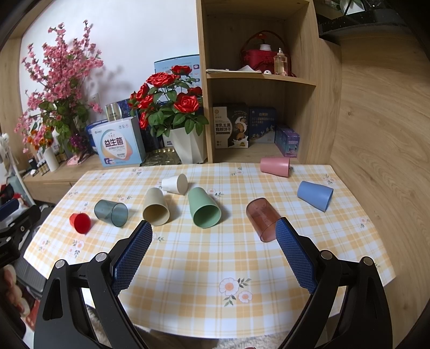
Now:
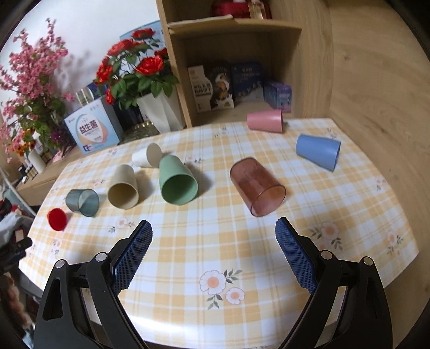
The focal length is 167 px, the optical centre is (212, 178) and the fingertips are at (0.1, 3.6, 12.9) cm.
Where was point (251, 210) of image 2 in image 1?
[260, 237]
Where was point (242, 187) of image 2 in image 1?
[255, 219]
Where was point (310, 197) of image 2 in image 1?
[304, 231]
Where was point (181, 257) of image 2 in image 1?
[204, 267]
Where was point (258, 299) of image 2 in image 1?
[262, 300]
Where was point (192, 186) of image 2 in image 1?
[216, 215]
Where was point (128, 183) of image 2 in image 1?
[163, 205]
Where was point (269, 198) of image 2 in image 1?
[274, 229]
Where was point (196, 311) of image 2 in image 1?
[215, 308]
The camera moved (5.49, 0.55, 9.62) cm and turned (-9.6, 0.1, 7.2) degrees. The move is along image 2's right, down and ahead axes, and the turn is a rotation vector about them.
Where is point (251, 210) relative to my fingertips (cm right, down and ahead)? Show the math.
In image 1: (260, 237)
Lens distortion: too large to triangulate
Depth: about 25.4 cm
Right of the camera: about 6.1 cm
Down from the camera: about 5.1 cm
Offset = (right, down, depth) - fingertips = (6.1, 5.1, 25.4) - (0.1, 3.6, 12.9) = (6.0, 1.5, 12.5) cm
Between the fingers? no
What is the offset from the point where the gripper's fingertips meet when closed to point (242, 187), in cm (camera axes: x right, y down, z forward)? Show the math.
In image 1: (255, 219)
Lens distortion: too large to triangulate
Depth: about 27.2 cm
Right of the camera = (x - centre x) * depth / focal length = (242 - 212) * 27.2 / 167 = 4.9 cm
Down from the camera = (y - centre y) * depth / focal length = (187 - 178) * 27.2 / 167 = 1.5 cm
Offset = (right, down, depth) - fingertips = (4.9, 1.5, 27.2) - (0.1, 3.6, 12.9) = (4.8, -2.1, 14.3) cm
Between the fingers? no
